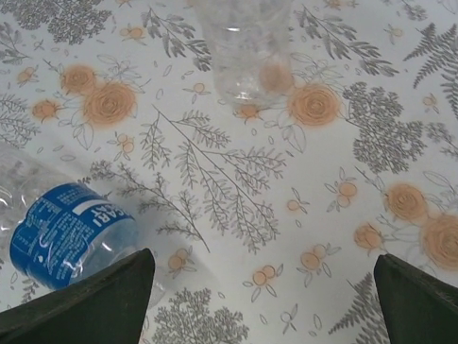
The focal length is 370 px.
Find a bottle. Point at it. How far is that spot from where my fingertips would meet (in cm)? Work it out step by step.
Where the fingertips would meet: at (263, 261), depth ≈ 14.9 cm
Bottle: at (41, 219), depth ≈ 21.5 cm
Forward = object depth - fingertip depth = 21.5 - 14.9 = 6.6 cm
Right of the fingertips ≈ -13.1 cm
Down from the fingertips ≈ -1.6 cm
Distance = √(forward² + right² + down²) = √(6.6² + (-13.1)² + (-1.6)²) = 14.8 cm
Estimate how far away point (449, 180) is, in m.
0.273
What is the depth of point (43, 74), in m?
0.330
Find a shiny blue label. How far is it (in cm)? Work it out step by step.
Pixel: (61, 224)
Opposite edges: (23, 272), (97, 195)
Span in the image = √((97 - 23)² + (272 - 195)²) = 107 px
Actual span ≈ 6.2 cm
Distance = focal length × actual span / span in the image = 370 × 6.2 / 107 = 21.4 cm
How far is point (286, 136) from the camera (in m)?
0.294
